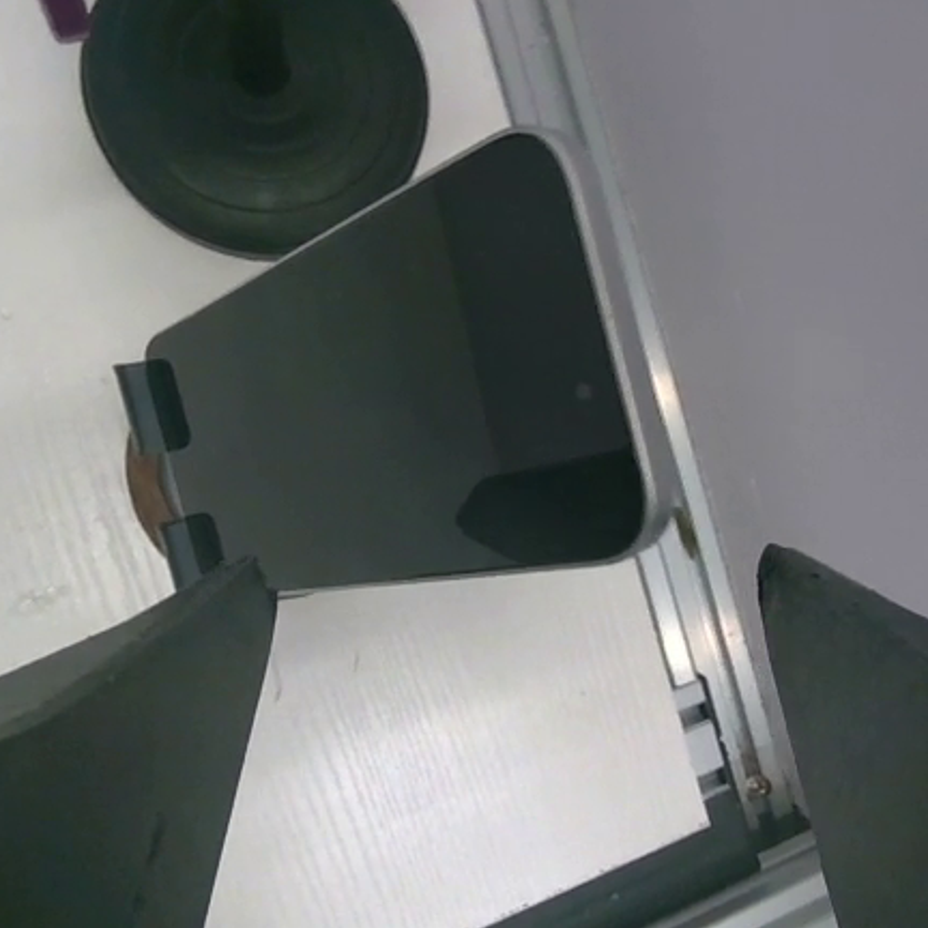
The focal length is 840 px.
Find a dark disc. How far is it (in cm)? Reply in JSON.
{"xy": [235, 168], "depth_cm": 27.2}
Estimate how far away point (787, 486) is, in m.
0.315
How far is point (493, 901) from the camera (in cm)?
30.6
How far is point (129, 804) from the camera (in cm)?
9.5
